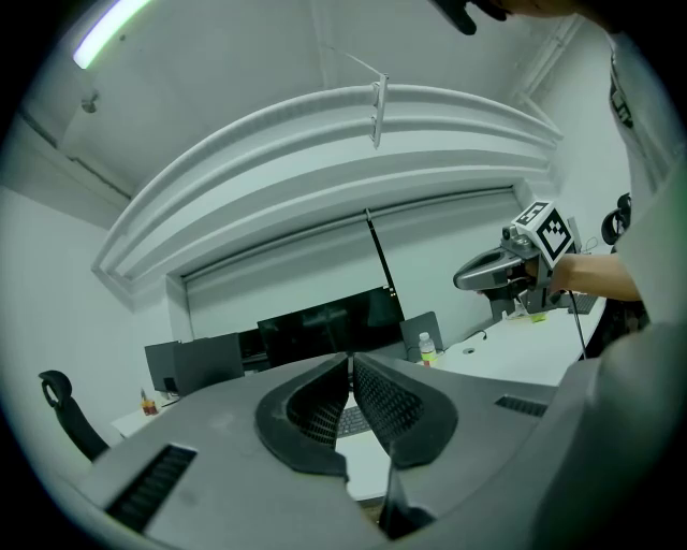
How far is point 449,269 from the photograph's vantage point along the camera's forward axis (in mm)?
1111

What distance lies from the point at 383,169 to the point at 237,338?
1.360 metres

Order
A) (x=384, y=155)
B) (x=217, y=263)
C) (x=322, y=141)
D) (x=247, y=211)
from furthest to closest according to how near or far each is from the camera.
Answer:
(x=217, y=263) → (x=247, y=211) → (x=384, y=155) → (x=322, y=141)

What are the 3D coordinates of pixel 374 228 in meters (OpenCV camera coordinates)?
(0.217, -0.342, 1.171)

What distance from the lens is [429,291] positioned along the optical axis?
1.094 meters

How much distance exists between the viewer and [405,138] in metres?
0.859

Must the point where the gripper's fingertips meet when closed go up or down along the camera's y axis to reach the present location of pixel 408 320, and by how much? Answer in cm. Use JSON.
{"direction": "down", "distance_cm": 18.7}

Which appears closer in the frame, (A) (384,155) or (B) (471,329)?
(A) (384,155)

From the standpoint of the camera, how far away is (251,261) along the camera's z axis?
3.828 ft

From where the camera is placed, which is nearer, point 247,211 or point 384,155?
point 384,155

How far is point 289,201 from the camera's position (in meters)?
1.044

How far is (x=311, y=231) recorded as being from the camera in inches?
45.27

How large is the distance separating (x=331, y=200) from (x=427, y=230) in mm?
765

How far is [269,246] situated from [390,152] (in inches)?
42.70

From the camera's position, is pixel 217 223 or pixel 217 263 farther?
pixel 217 263

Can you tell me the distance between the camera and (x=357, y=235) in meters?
1.173

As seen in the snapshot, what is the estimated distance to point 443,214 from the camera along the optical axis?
117.6 centimetres

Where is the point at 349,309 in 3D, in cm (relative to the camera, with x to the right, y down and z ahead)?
(1.9, 15.3, 67.7)

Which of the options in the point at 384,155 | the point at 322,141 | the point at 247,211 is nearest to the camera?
the point at 322,141

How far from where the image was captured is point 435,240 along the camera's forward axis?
1.146 metres

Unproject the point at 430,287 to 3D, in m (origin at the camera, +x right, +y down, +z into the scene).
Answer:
(0.627, 0.098, 1.098)

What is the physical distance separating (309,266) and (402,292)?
2.239 feet

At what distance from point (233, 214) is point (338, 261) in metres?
0.844

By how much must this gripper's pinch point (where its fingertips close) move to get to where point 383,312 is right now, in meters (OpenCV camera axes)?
(0.158, 0.110, 0.564)

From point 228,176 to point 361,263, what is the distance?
99.9cm

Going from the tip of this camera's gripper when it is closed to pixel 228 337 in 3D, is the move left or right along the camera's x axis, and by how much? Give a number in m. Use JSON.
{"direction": "left", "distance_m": 0.571}

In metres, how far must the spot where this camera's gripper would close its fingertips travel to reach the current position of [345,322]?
0.582
